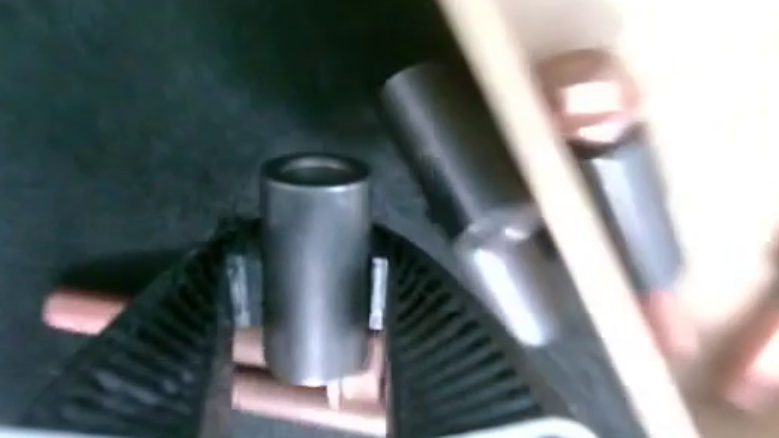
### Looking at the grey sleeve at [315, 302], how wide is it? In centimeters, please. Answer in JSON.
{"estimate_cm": 1.9}

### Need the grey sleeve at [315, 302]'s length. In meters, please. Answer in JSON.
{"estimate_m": 0.042}

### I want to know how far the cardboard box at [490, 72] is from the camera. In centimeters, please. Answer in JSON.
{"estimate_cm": 11.1}

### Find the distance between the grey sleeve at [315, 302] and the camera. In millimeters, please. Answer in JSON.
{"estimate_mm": 118}

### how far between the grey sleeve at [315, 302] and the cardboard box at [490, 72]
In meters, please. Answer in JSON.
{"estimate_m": 0.049}

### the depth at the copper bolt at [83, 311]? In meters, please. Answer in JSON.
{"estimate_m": 0.156}

